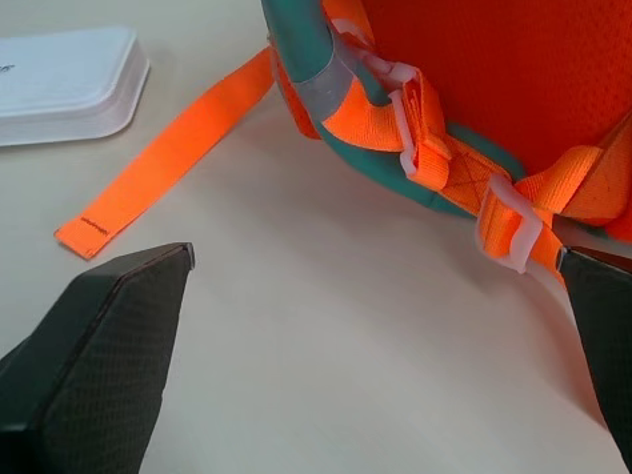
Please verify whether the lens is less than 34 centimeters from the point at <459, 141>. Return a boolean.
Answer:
True
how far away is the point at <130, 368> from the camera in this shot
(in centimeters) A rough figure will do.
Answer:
It's roughly 7 centimeters from the lens.
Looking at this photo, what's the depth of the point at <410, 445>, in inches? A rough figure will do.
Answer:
6 inches.
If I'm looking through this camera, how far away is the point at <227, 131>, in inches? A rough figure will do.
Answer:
The camera is 10 inches from the point at <227, 131>.
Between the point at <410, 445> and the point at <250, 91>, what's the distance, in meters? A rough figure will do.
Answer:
I'd say 0.18 meters.
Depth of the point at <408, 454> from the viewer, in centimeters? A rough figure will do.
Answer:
It's about 15 centimeters away.
